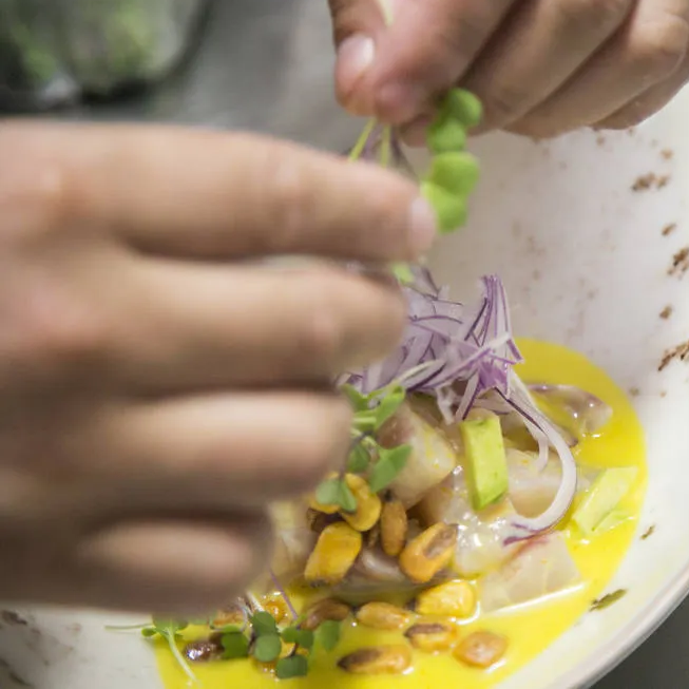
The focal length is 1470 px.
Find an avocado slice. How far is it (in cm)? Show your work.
Location: (484, 461)
Opposite edges: (482, 419), (487, 505)
Apparent span = √((487 - 482)² + (505 - 419)²) = 86 px
Physical span ≈ 1.7 cm
Depth = focal length · physical span / apparent span = 1470 · 1.7 / 86 = 29.1 cm
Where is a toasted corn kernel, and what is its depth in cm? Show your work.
Location: (378, 659)
Opposite edges: (339, 664), (412, 656)
Apparent span = √((412 - 339)² + (664 - 656)²) = 73 px
Physical span ≈ 1.4 cm
Depth = focal length · physical span / apparent span = 1470 · 1.4 / 73 = 28.2 cm
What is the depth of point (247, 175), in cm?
19.1
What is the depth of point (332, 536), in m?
0.29
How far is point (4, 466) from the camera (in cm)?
19.1
